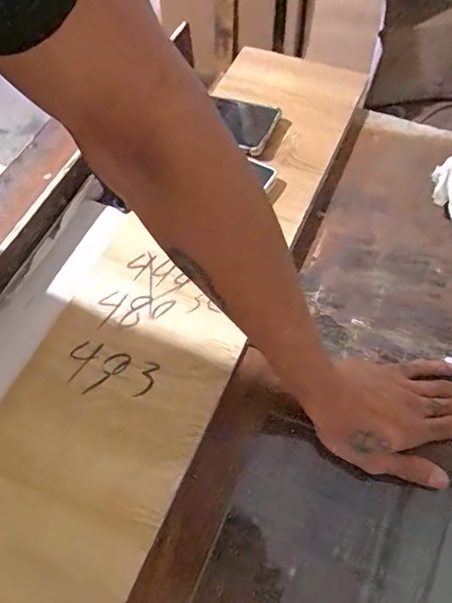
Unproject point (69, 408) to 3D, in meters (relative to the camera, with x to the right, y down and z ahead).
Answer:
(-0.144, 0.100, 0.439)

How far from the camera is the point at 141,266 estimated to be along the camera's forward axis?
19.91 inches

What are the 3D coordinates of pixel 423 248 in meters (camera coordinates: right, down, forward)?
(0.216, -0.058, 0.507)

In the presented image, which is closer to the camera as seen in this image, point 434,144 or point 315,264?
point 315,264

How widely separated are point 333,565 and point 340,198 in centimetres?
40.3

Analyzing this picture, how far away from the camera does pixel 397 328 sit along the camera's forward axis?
0.467 metres

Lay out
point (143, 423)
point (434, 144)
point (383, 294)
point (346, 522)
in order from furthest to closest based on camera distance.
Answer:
point (434, 144)
point (383, 294)
point (143, 423)
point (346, 522)

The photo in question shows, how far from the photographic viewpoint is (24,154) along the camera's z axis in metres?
0.622

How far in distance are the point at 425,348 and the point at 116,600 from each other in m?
0.347

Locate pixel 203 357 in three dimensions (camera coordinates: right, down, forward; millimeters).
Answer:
(-21, 54, 447)

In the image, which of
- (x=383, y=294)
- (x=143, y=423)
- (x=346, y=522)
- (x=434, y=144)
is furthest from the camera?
(x=434, y=144)

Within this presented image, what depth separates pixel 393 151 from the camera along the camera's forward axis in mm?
595

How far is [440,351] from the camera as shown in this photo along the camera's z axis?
1.461 feet

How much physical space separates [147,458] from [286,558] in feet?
0.482

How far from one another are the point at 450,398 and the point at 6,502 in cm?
39.4

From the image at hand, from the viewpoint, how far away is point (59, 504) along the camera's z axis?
395 millimetres

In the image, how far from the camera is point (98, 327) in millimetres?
469

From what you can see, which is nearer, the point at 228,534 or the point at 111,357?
the point at 228,534

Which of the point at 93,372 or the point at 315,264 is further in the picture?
the point at 315,264

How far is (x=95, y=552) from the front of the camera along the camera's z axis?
0.367 m

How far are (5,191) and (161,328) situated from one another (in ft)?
0.926

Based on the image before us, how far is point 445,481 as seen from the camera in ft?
1.211

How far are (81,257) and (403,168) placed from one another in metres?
0.398
